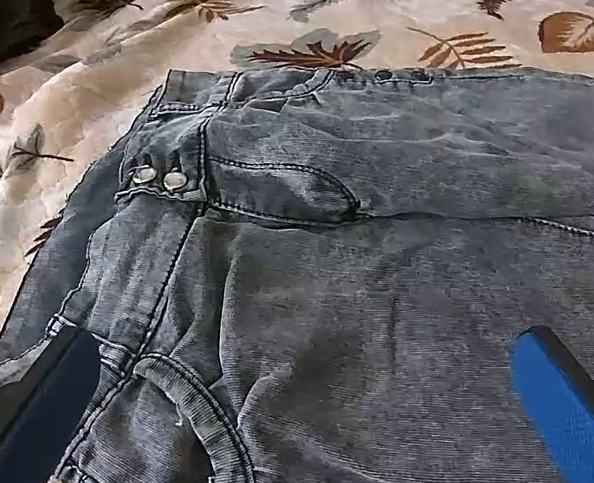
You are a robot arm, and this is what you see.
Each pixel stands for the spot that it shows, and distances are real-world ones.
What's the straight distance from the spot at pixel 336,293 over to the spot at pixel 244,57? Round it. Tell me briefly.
Roughly 30cm.
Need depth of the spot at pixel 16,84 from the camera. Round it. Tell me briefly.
43cm or so.
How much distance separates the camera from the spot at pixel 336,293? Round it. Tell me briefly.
It's about 25cm away.
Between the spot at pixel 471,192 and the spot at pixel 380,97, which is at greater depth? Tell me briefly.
The spot at pixel 380,97 is the farther one.
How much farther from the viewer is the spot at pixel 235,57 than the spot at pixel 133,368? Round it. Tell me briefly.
Around 23cm, I think.
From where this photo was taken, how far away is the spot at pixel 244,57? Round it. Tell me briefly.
I'd say 45cm.
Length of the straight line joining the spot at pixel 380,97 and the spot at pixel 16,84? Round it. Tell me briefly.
Somewhere around 38cm.
